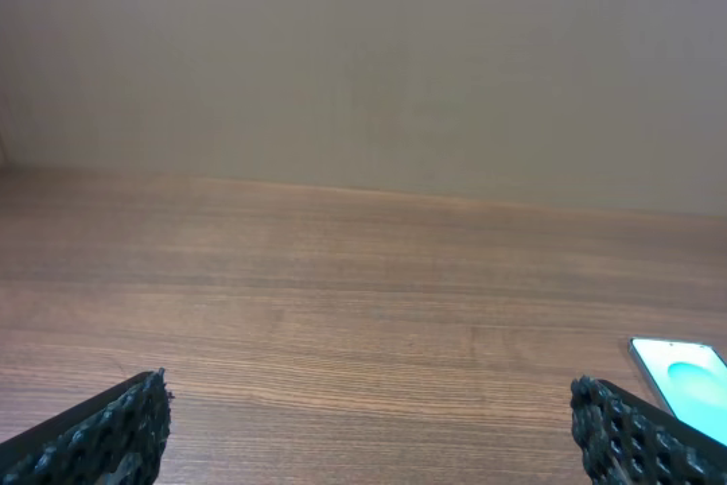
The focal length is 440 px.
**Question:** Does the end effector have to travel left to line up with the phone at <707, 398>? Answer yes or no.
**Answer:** no

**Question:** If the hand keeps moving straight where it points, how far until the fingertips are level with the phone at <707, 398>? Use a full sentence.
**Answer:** Depth-wise, along the approach, the phone at <707, 398> lies in front of the fingers by 16.8 centimeters.

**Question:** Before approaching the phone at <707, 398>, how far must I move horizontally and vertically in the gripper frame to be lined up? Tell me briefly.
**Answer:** You'd move 24.4 centimeters to the right and 17.2 centimeters down.

